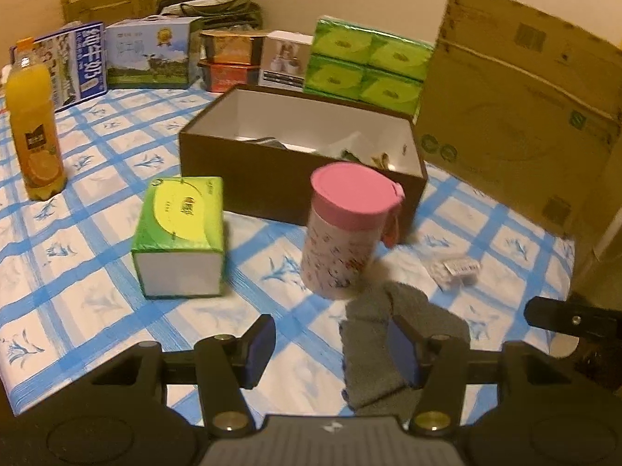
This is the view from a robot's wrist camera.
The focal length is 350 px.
### How much length does the pink-lidded cup have in meters?
About 0.156 metres

### Which one is less deep in the scene, the knitted sock or the large cardboard box at pixel 525,97?
The knitted sock

